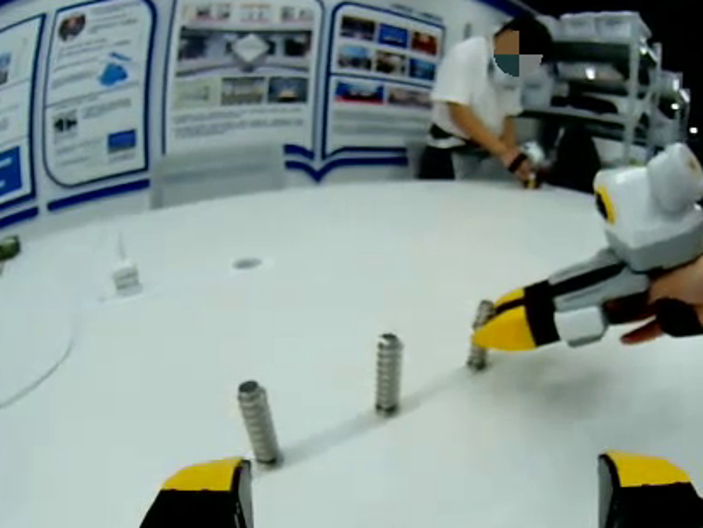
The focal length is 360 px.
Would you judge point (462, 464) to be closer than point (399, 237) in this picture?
Yes

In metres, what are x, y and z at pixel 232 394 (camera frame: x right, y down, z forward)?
(-0.091, 0.092, 0.244)

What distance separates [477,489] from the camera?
0.525ft

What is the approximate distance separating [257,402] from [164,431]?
0.325 ft

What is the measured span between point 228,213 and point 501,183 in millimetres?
1214

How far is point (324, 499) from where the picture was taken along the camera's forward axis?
162mm

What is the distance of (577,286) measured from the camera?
23.0cm

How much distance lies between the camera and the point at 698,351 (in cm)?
24.7

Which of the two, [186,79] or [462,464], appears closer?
[462,464]

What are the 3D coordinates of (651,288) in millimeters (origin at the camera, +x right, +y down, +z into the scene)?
(183, 12, 166)

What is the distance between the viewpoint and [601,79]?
2703 mm

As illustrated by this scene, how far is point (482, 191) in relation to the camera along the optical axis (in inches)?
46.45

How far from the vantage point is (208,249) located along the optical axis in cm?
55.9

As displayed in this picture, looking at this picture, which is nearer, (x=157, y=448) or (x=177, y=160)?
(x=157, y=448)

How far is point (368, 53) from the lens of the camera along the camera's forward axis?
2.198 meters

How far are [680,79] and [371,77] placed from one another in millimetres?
2824

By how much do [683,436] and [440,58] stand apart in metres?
2.938

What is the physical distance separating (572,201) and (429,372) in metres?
1.209

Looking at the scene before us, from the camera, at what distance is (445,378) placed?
10.14 inches

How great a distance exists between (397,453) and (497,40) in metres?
1.527

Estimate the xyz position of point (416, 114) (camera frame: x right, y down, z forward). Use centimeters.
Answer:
(45.4, -114.5, 256.9)

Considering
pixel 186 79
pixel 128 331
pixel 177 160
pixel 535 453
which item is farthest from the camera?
pixel 186 79

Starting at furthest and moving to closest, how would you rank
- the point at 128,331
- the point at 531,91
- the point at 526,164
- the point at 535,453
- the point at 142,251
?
the point at 531,91 > the point at 526,164 > the point at 142,251 > the point at 128,331 > the point at 535,453
